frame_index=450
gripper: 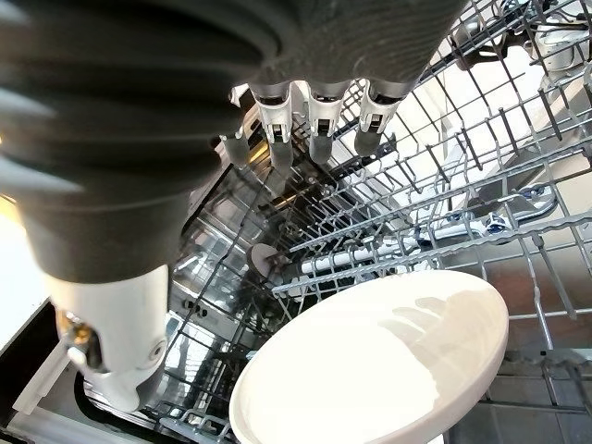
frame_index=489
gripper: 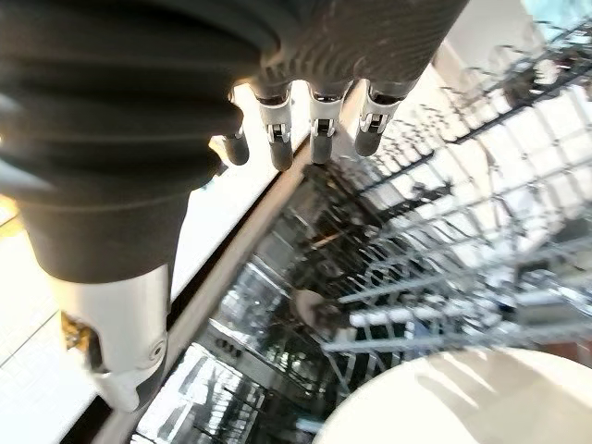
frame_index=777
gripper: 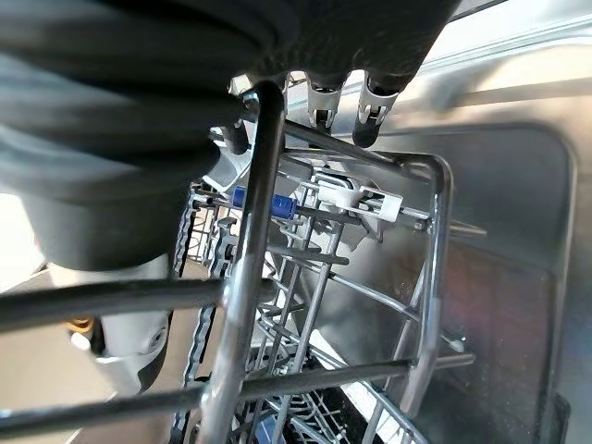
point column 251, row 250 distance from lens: 6.2 centimetres
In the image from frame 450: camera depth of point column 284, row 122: 16.5 centimetres
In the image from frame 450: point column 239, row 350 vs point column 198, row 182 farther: Point column 239, row 350
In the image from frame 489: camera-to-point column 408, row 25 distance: 7.4 centimetres
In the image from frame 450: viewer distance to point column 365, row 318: 27.0 centimetres
